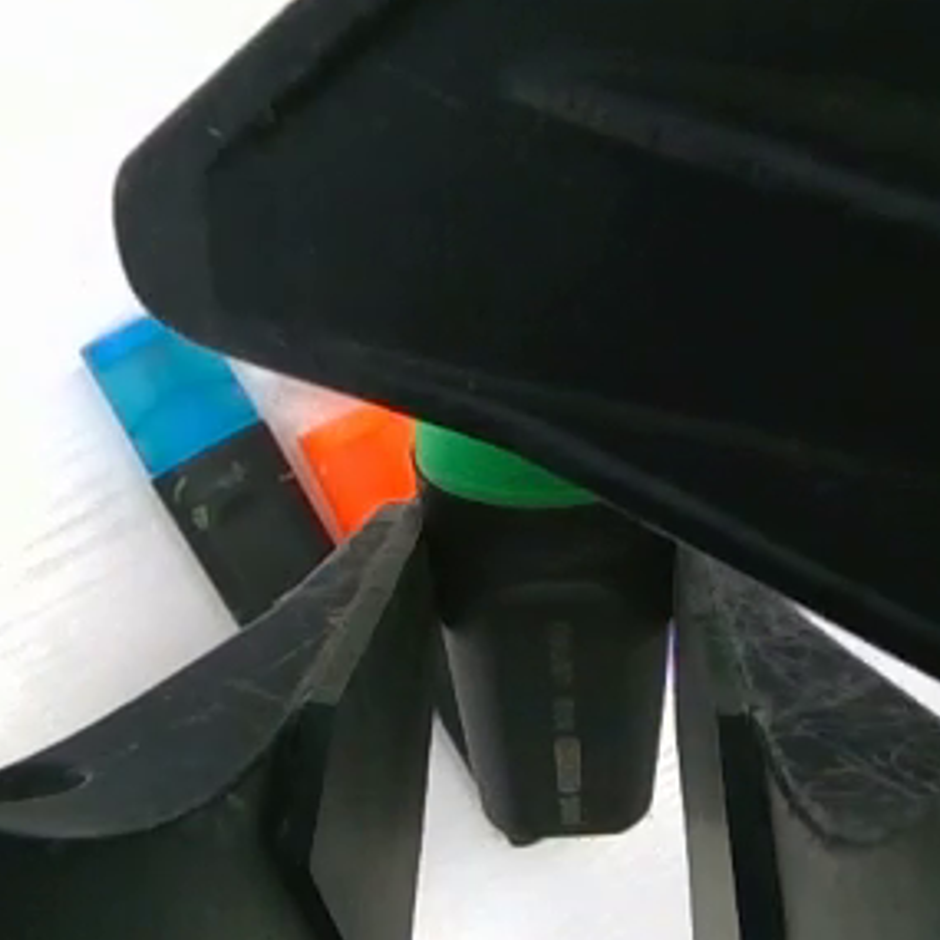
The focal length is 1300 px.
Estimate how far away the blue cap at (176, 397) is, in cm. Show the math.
Physical span ≈ 3.1 cm
Edge pixels: (133, 322), (206, 448)
Apparent span = sqrt((206 - 133)^2 + (448 - 322)^2) = 146 px
Depth = focal length * physical span / apparent span = 1300 * 3.1 / 146 = 27.6 cm
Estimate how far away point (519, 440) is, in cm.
8.6
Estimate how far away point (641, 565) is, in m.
0.140
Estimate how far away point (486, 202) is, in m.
0.078
